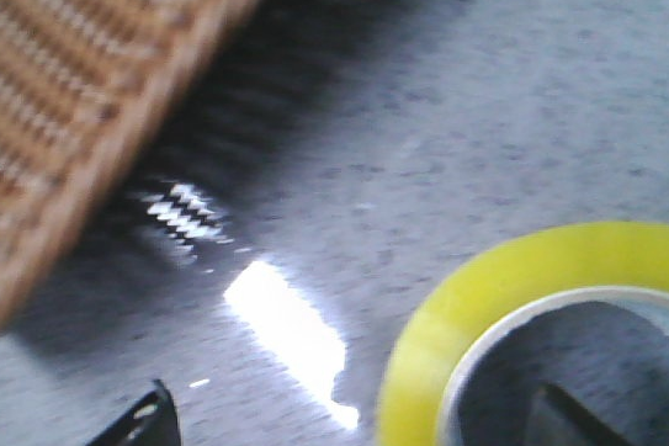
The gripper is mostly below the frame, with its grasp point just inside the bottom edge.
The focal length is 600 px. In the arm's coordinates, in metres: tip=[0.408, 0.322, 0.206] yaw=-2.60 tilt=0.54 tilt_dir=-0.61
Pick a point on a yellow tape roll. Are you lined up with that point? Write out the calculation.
Yellow tape roll: at (668, 259)
Going straight down, the gripper lands at: (388, 408)
Offset right in the image ≈ 0.070 m
Offset up in the image ≈ 0.035 m
Image right, in the arm's axes = (cos(yaw), sin(yaw)) = (cos(-2.60), sin(-2.60)) = (-0.857, -0.516)
Image up, in the arm's axes = (-sin(yaw), cos(yaw)) = (0.516, -0.857)
Move = offset right · image right + offset up · image up = 0.070 · (-0.857, -0.516) + 0.035 · (0.516, -0.857) = (-0.042, -0.066) m
New position = tip + move = (0.408, 0.322) + (-0.042, -0.066) = (0.366, 0.256) m
Length of the move = √((-0.042)² + (-0.066)²) = 0.078 m
Lined up (within 0.02 m)? 0.078 ≥ 0.02, so no
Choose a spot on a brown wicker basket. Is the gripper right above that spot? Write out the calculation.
Brown wicker basket: at (65, 74)
Going straight down, the gripper lands at: (388, 408)
Offset right in the image ≈ -0.118 m
Offset up in the image ≈ 0.119 m
Image right, in the arm's axes = (cos(yaw), sin(yaw)) = (cos(-2.60), sin(-2.60)) = (-0.857, -0.516)
Image up, in the arm's axes = (-sin(yaw), cos(yaw)) = (0.516, -0.857)
Move = offset right · image right + offset up · image up = -0.118 · (-0.857, -0.516) + 0.119 · (0.516, -0.857) = (0.163, -0.041) m
New position = tip + move = (0.408, 0.322) + (0.163, -0.041) = (0.571, 0.281) m
Length of the move = √(0.163² + (-0.041)²) = 0.168 m
Lined up (within 0.02 m)? 0.168 ≥ 0.02, so no
